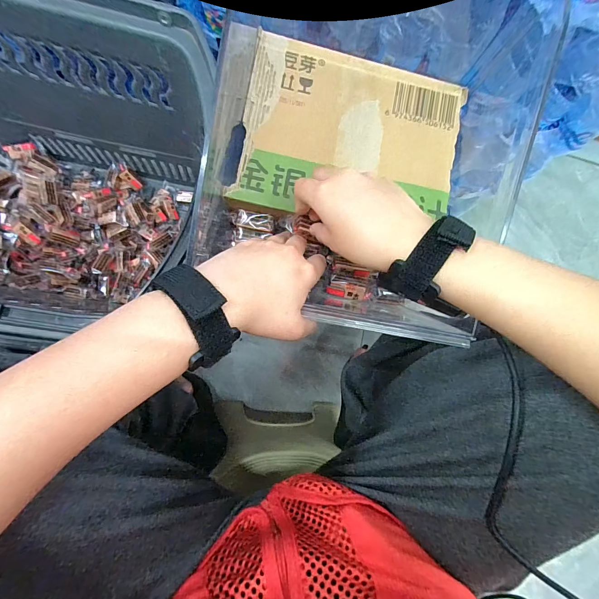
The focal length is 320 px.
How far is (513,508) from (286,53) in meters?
0.45

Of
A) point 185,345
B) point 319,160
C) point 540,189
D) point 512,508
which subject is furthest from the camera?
point 540,189

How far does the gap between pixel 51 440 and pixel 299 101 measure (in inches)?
13.40

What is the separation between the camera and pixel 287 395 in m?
0.70

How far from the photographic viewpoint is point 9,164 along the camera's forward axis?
0.57 meters

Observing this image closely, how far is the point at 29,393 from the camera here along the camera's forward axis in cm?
15.2

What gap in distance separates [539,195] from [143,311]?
0.98m

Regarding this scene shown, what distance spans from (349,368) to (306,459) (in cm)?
14.7

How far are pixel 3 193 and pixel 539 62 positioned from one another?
801mm

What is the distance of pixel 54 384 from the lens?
0.509 ft

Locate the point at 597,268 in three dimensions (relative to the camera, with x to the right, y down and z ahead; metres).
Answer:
(0.780, -0.081, 0.840)

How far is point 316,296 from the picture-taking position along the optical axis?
0.35 metres

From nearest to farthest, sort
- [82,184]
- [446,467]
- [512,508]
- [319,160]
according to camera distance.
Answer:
1. [512,508]
2. [446,467]
3. [319,160]
4. [82,184]

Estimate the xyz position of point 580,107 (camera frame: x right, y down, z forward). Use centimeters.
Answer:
(33.0, -22.6, 37.6)

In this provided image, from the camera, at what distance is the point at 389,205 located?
0.22 meters

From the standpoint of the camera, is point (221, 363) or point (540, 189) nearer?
point (221, 363)

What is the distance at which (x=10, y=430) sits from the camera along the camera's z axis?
0.469 feet

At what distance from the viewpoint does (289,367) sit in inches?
27.70

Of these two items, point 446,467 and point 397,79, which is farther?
point 397,79

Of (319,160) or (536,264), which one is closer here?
(536,264)

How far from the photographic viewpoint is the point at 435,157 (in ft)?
1.10

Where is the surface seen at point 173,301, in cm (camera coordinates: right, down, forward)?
(-7.1, 0.1, 18.2)

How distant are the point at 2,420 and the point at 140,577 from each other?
20.1cm
